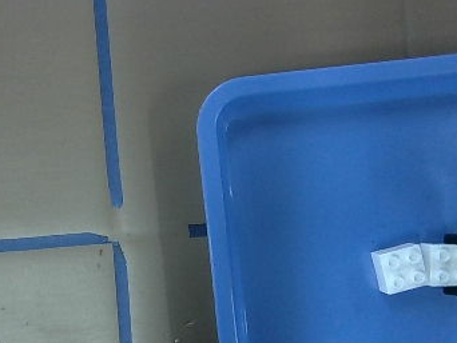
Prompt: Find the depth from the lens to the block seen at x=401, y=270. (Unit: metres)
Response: 0.474 metres

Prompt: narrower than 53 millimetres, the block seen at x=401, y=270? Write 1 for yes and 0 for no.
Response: 1

